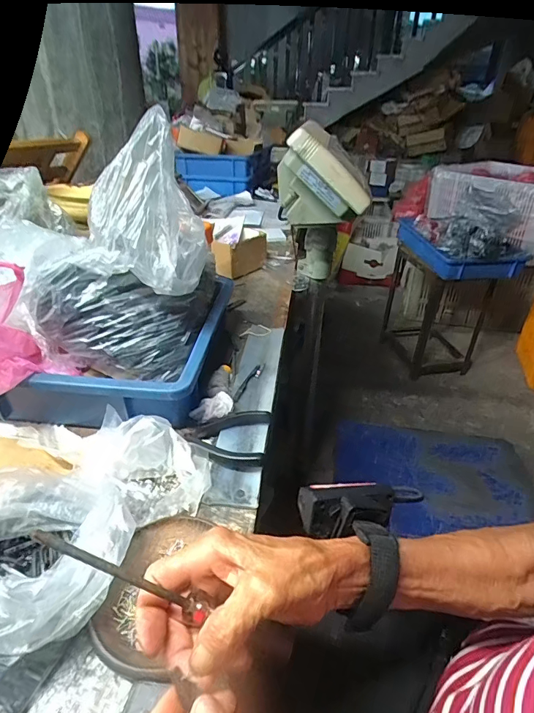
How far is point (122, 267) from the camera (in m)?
0.41
